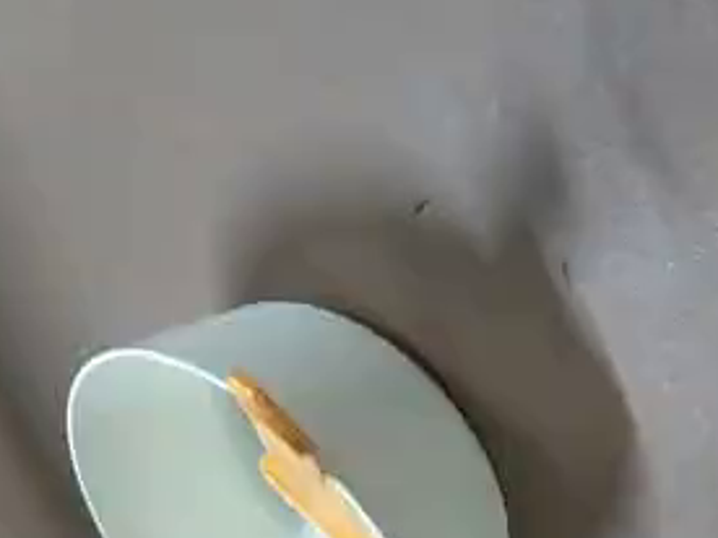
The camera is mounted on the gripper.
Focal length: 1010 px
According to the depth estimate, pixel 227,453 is 11.1 inches from the camera.
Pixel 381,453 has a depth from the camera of 8.0 inches.
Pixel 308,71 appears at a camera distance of 8.2 inches.
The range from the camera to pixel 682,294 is 7.0 inches.
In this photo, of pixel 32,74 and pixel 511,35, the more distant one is pixel 32,74.
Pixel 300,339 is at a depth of 8.7 inches.
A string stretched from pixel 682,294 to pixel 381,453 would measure 2.6 inches.
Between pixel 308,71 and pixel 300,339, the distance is 2.3 inches.
